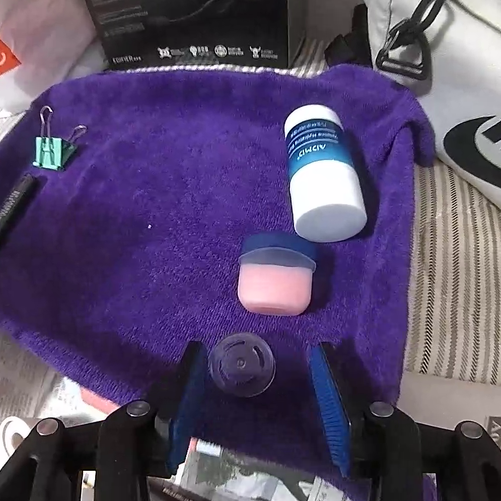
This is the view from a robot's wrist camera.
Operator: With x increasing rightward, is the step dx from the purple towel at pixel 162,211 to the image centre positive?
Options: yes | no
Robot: yes
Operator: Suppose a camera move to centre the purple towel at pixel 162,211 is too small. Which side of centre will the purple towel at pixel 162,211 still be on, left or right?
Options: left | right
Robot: left
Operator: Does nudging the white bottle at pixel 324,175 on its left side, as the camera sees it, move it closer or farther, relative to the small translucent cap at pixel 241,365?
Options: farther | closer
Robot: farther
